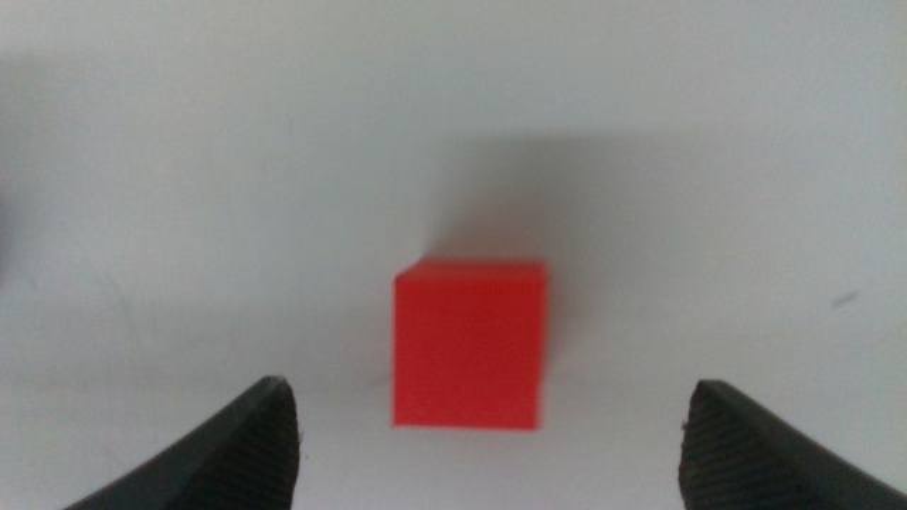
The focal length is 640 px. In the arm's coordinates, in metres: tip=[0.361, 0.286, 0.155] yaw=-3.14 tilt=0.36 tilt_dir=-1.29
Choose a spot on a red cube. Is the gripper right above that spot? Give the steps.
Red cube: at (471, 303)
Spot straight below the gripper: (497, 369)
Offset right in the image ≈ -0.008 m
Offset up in the image ≈ 0.019 m
Image right, in the arm's axes = (cos(yaw), sin(yaw)) = (cos(-3.14), sin(-3.14)) = (-1.000, -0.002)
Image up, in the arm's axes = (-sin(yaw), cos(yaw)) = (0.002, -1.000)
Move = offset right · image right + offset up · image up = -0.008 · (-1.000, -0.002) + 0.019 · (0.002, -1.000) = (0.008, -0.019) m
Goal = tip + move = (0.361, 0.286) + (0.008, -0.019) = (0.369, 0.267) m
Length of the move = √(0.008² + (-0.019)²) = 0.021 m
Lined up (within 0.02 m)? 0.021 ≥ 0.02, so no
